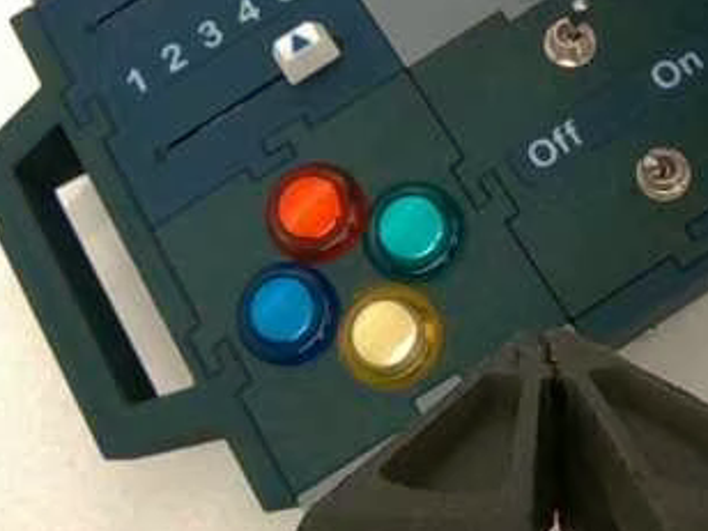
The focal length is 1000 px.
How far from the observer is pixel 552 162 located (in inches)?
12.33

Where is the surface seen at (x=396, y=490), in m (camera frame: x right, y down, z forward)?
(0.004, 0.020, 0.090)

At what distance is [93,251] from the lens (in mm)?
407

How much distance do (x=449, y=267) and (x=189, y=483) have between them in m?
0.152

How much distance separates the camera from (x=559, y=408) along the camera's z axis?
118 millimetres

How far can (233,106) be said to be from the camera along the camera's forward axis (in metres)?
0.342

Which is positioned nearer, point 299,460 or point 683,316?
point 299,460

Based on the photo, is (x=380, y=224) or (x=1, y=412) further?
(x=1, y=412)

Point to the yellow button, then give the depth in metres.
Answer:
(391,334), 0.307 metres

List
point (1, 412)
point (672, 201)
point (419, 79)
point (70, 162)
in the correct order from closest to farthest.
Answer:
point (672, 201) → point (419, 79) → point (70, 162) → point (1, 412)

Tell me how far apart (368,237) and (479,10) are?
8.6 centimetres

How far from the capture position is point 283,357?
1.041 feet

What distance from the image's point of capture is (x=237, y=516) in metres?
0.396

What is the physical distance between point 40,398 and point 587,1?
0.267m

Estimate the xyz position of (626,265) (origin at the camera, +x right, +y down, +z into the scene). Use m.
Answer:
(0.085, 0.000, 0.302)

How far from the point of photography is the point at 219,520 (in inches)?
15.63

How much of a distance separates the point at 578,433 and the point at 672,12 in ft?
0.778

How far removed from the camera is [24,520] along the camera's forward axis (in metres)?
0.416
